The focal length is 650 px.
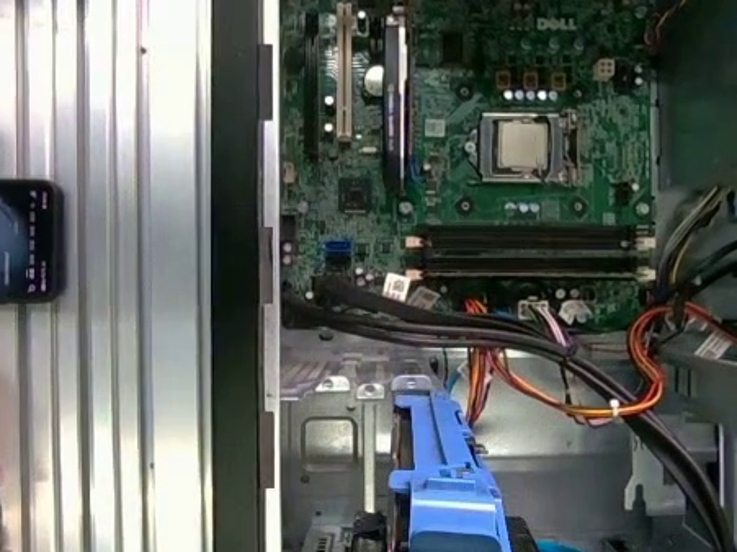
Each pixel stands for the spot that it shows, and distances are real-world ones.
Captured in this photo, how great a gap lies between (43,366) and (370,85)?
0.935 feet

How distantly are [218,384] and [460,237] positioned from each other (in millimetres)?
202

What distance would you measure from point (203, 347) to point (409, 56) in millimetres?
230

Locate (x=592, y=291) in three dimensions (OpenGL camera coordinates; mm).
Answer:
(145, -10, -412)

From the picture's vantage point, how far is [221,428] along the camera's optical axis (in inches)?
10.31

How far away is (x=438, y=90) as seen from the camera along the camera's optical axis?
1.385 feet

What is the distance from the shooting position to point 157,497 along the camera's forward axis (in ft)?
1.429

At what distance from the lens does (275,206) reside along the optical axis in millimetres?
268

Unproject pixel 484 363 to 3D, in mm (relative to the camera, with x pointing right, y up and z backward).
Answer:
(66, -50, -363)

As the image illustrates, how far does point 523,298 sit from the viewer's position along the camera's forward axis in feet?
1.324

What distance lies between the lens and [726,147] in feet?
1.124

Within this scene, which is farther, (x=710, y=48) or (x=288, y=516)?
(x=288, y=516)

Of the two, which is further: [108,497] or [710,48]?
[108,497]

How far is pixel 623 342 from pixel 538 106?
166 mm

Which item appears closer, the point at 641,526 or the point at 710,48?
the point at 710,48

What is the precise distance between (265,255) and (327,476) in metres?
0.215

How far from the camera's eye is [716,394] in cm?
33.6

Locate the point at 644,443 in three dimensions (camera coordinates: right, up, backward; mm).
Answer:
(148, -90, -335)

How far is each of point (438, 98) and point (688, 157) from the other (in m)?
0.161

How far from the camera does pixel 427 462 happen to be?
161 millimetres

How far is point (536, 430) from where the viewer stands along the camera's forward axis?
1.420 feet
